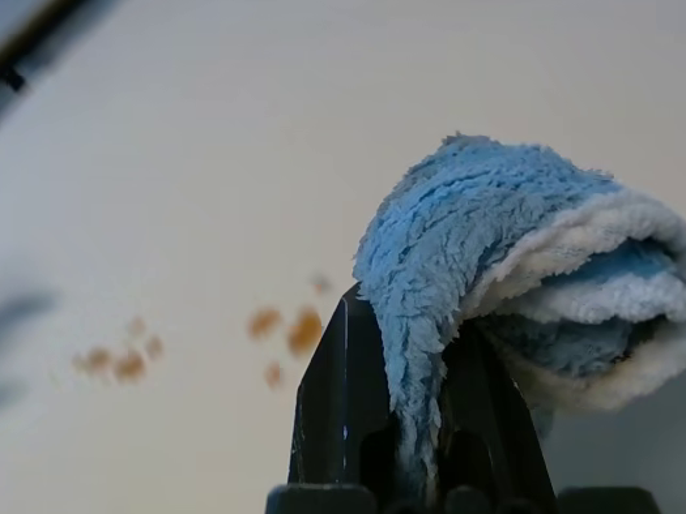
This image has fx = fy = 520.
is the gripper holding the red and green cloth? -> no, the cloth is blue and white.
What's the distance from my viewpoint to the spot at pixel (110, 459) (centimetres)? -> 29.7
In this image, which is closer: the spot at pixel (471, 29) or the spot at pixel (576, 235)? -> spot at pixel (576, 235)
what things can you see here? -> a fluffy cloth held in a dark gripper, a pale surface with some spots on it, and a blurry dark bar in the corner.
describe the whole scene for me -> a black gripper is pinching a fluffy blue and white cloth that's bunched up and folded over. behind it is a plain off-white surface with a few orange-brown spots. there's a blurry dark bar at the top left and a soft dark blur on the left side.
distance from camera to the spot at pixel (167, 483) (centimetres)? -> 26.8
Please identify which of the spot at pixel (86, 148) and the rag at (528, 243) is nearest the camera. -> rag at (528, 243)
